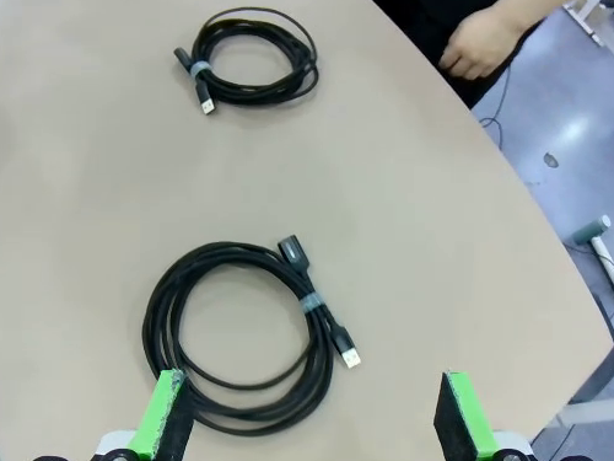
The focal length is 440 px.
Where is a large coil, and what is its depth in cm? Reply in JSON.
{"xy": [242, 354], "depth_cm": 35.5}
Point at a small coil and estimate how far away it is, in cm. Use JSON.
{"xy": [251, 59], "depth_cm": 45.4}
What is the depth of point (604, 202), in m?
1.682
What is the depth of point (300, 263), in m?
0.375
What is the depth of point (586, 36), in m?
2.171
